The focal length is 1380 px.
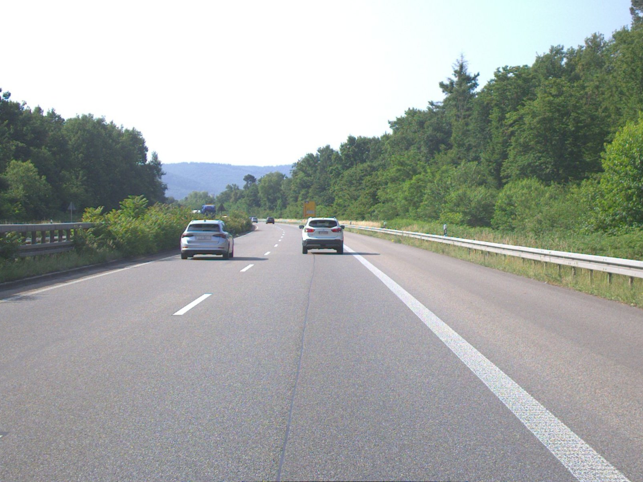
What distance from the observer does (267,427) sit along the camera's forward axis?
10156 millimetres

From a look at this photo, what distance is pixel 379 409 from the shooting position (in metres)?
11.0

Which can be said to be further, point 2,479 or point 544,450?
point 544,450

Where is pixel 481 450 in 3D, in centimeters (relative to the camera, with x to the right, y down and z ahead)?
(106, 138, 912)

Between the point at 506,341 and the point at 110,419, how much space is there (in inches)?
316

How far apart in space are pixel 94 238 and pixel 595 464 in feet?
114

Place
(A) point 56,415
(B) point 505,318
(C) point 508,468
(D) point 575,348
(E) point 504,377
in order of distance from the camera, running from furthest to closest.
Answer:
1. (B) point 505,318
2. (D) point 575,348
3. (E) point 504,377
4. (A) point 56,415
5. (C) point 508,468

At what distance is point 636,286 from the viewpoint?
85.1 ft

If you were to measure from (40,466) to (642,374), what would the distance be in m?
7.28

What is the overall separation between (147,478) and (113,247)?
37.0 m

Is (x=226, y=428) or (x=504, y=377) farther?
(x=504, y=377)

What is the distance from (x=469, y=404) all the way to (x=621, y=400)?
138cm

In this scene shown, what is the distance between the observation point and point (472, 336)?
1793 cm

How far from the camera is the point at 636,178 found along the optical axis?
39.4 meters

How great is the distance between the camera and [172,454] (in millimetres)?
8926

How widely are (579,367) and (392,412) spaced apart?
12.9 feet

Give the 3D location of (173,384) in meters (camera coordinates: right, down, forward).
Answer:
(-1.35, 1.31, 12.62)

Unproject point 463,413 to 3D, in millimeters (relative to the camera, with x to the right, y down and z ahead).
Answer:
(1141, 1377, 11013)

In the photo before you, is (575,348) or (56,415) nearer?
(56,415)

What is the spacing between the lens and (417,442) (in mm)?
9699

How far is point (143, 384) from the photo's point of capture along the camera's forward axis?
1255 cm

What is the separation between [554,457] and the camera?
352 inches

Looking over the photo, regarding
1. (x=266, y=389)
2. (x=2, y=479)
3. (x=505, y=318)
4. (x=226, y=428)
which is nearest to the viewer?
(x=2, y=479)
